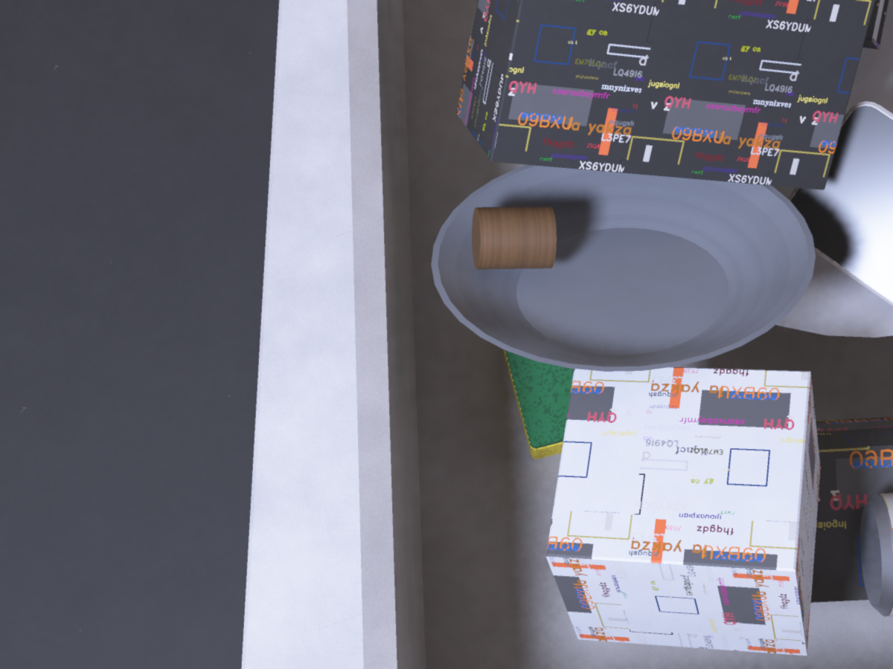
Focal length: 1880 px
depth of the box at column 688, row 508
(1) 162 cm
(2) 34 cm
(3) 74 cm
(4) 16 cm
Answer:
(3)
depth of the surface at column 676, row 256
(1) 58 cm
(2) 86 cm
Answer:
(2)
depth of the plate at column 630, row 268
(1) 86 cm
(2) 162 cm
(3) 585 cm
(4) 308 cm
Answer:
(1)
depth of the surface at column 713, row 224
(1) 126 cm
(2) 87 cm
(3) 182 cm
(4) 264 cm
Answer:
(2)
